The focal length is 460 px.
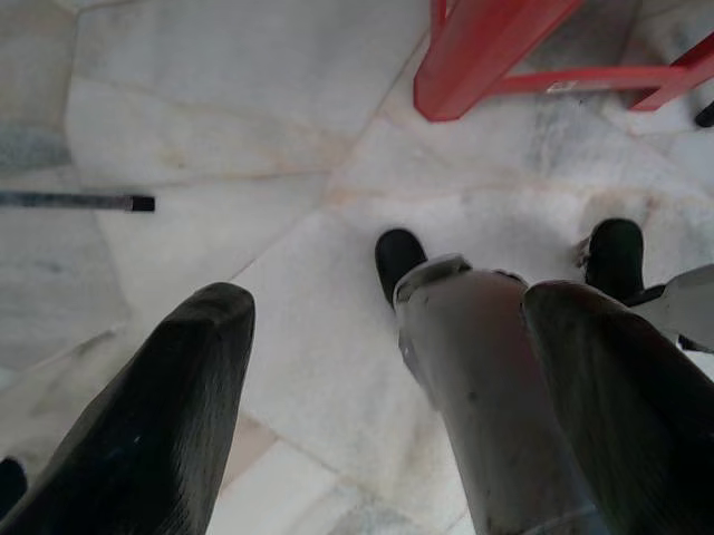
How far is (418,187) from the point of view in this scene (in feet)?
2.02

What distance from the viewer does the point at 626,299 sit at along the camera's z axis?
588 millimetres

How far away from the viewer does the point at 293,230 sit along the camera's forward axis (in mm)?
620

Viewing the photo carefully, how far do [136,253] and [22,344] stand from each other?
0.705 ft

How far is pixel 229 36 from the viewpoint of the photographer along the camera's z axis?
0.59 metres

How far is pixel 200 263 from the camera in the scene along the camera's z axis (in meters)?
0.62

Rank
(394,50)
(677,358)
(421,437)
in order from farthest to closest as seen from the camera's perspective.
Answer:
1. (421,437)
2. (394,50)
3. (677,358)

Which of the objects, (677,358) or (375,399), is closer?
(677,358)

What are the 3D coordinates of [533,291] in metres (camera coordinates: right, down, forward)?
(0.038, 0.004, 0.101)

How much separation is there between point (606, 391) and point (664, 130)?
689 mm

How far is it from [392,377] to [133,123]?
0.50 meters

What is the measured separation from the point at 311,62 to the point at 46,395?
1.979 ft

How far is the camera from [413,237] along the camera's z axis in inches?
24.02

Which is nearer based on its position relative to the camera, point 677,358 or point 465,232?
point 677,358

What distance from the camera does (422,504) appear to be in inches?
26.27

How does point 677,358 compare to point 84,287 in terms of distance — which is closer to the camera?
point 677,358

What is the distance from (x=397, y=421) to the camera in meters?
0.65

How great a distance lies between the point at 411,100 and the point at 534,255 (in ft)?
0.90

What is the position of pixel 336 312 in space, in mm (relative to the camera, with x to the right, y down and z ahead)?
(-36, 58, 632)

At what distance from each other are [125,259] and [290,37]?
0.38 m

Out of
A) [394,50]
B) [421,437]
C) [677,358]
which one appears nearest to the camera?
[677,358]

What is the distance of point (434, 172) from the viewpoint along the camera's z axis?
0.61m

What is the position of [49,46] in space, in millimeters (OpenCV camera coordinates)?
(-416, -302, 595)
